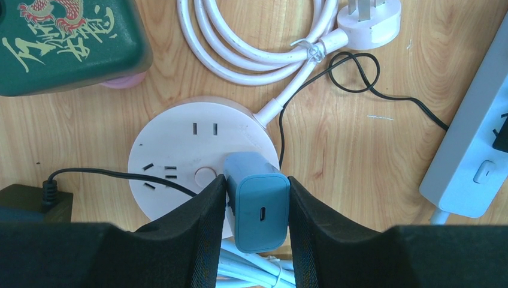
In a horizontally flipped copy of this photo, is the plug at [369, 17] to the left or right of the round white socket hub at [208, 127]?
left

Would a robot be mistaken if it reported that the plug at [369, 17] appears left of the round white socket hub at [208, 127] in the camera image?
yes

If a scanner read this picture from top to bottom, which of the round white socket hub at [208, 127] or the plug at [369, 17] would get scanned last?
the round white socket hub

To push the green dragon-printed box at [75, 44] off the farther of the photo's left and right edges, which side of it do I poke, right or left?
left

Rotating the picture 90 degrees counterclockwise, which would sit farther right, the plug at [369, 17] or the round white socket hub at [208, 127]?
the round white socket hub

